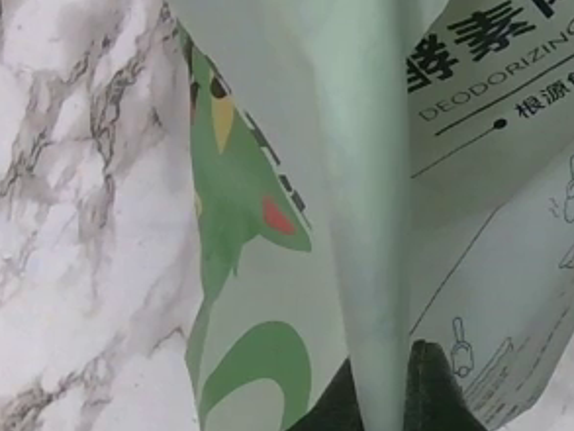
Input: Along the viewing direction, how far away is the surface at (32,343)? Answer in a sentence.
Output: The surface at (32,343) lies at roughly 364 mm from the camera.
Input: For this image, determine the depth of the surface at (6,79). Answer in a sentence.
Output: The z-distance from the camera to the surface at (6,79) is 366 mm.
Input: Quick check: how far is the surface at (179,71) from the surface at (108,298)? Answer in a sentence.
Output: The direct distance between the surface at (179,71) and the surface at (108,298) works out to 95 mm.
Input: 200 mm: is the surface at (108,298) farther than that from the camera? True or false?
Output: True.
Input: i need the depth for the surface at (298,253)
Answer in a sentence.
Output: The camera depth at the surface at (298,253) is 185 mm.
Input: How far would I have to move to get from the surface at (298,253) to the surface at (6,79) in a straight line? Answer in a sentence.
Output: The vector from the surface at (298,253) to the surface at (6,79) has a length of 222 mm.
